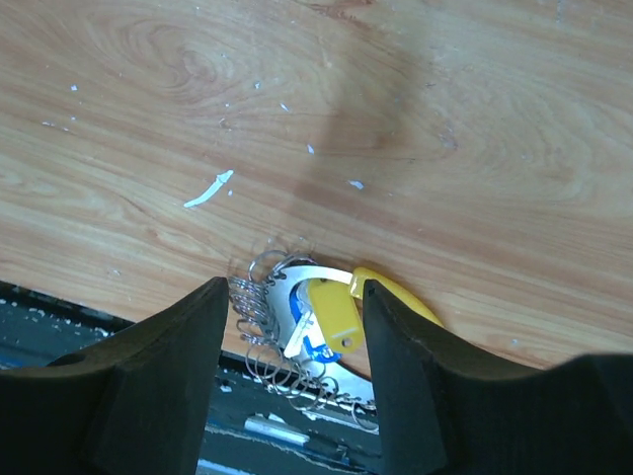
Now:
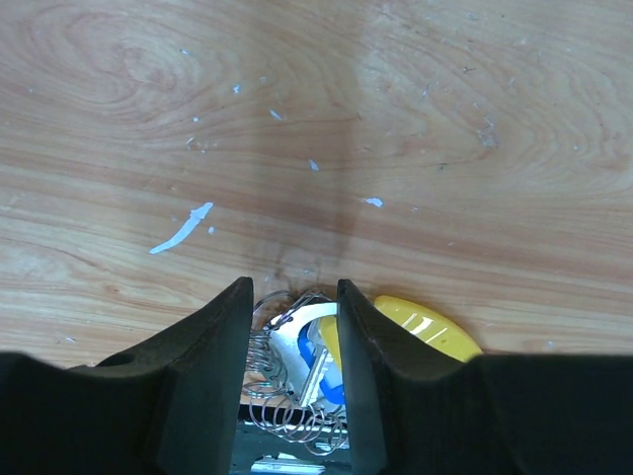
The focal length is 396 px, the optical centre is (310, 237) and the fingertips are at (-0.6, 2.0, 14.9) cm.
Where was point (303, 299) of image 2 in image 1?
[292, 256]
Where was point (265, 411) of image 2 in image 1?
[258, 368]
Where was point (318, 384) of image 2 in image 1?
[301, 340]
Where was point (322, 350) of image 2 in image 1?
[308, 309]
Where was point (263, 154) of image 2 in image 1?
[273, 136]
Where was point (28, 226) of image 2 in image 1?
[102, 173]
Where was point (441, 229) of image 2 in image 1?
[411, 215]
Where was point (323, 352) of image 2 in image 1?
[308, 311]
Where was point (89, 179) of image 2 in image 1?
[149, 142]
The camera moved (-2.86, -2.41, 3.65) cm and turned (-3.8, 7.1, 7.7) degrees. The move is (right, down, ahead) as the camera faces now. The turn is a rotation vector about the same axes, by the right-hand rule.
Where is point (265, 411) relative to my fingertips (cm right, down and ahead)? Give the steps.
In image 1: (258, 368)
Lens distortion: small
With the camera's turn undone = (258, 368) rotated by (3.8, -7.1, -7.7) degrees = (225, 351)
Shift in y = 351 - 411 = -60 px
Pixels from centre = 351 - 237 = 114 px
Depth = (focal length · move down - pixels from centre · move ahead) / shift = (396 · (-2.41) - 114 · 3.65) / (-60) = (-954.36 - 416.1) / (-60) = -1370.46 / (-60) = 22.8 cm
Right of the camera = (x - centre x) · depth / focal length = (265 - 310) · 22.8 / 396 = -2.6 cm
Down from the camera = (y - centre y) · depth / focal length = (411 - 237) · 22.8 / 396 = 10.0 cm
Offset = (right, down, depth) - fingertips = (-2.6, 10.0, 22.8) - (-0.6, 2.0, 14.9) = (-2.0, 8.0, 7.9) cm
Between the fingers? no
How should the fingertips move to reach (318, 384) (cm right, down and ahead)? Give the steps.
In image 1: (301, 340)
Lens distortion: small
With the camera's turn undone = (301, 340) rotated by (3.8, -7.1, -7.7) degrees = (264, 317)
Shift in y = 317 - 384 = -67 px
Pixels from centre = 317 - 237 = 80 px
Depth = (focal length · move down - pixels from centre · move ahead) / shift = (396 · (-2.41) - 80 · 3.65) / (-67) = (-954.36 - 292) / (-67) = -1246.36 / (-67) = 18.6 cm
Right of the camera = (x - centre x) · depth / focal length = (318 - 310) · 18.6 / 396 = 0.4 cm
Down from the camera = (y - centre y) · depth / focal length = (384 - 237) · 18.6 / 396 = 6.9 cm
Offset = (right, down, depth) - fingertips = (0.4, 6.9, 18.6) - (-0.6, 2.0, 14.9) = (1.0, 4.9, 3.7) cm
Between the fingers? no
